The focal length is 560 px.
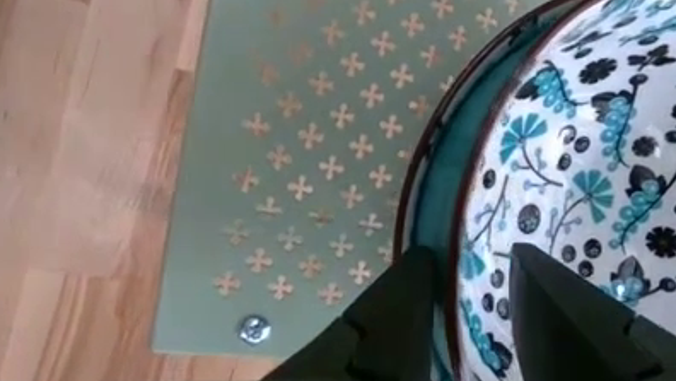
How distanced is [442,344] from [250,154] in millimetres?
89

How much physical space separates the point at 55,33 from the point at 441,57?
8.29 inches

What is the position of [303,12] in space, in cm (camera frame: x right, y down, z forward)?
(-1.0, -5.2, 16.2)

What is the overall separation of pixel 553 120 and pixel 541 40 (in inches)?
1.58

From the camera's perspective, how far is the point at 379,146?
0.17 m

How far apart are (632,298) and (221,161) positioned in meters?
0.12

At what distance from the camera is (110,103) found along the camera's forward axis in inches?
11.90

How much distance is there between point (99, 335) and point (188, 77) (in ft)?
0.49

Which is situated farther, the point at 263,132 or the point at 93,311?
the point at 93,311

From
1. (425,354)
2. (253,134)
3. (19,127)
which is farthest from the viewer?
(19,127)

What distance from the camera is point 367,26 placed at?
0.17 metres

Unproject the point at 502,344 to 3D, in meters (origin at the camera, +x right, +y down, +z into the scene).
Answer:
(0.040, 0.037, 0.130)

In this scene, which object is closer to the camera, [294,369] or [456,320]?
[294,369]

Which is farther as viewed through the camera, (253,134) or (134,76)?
(134,76)

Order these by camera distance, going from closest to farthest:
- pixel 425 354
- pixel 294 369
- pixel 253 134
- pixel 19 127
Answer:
pixel 294 369 < pixel 425 354 < pixel 253 134 < pixel 19 127

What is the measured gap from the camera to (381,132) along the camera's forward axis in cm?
17.4

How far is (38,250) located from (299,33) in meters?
0.22

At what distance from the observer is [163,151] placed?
0.31 meters

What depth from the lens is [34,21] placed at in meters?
0.29

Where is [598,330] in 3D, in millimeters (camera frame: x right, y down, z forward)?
(32, 17, 65)

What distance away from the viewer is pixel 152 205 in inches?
12.45

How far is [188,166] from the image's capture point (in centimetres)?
16.5

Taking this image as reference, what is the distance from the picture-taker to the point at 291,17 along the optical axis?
162 millimetres
